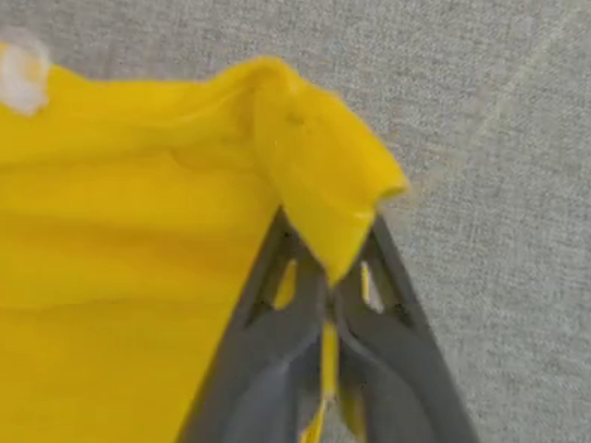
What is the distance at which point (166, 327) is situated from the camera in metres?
0.155

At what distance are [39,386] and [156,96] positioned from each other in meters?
0.065

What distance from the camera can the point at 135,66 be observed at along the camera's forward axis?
0.166 m

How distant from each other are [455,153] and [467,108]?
0.037 ft

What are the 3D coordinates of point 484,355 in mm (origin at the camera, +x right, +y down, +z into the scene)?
(42, 29, 167)

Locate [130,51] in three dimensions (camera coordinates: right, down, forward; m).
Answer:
(-0.037, -0.039, 0.166)

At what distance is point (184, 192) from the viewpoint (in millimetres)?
148

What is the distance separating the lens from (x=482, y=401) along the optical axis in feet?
0.545

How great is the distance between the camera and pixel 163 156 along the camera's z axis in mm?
148

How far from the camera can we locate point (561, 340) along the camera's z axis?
16.8cm

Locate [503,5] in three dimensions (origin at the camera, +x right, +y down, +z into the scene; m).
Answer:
(0.051, -0.052, 0.174)

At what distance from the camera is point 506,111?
6.74 inches

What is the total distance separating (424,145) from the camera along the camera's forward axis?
0.169 m

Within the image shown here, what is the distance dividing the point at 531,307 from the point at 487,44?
0.062 meters

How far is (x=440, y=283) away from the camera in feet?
0.547

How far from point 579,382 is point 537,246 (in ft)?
0.102
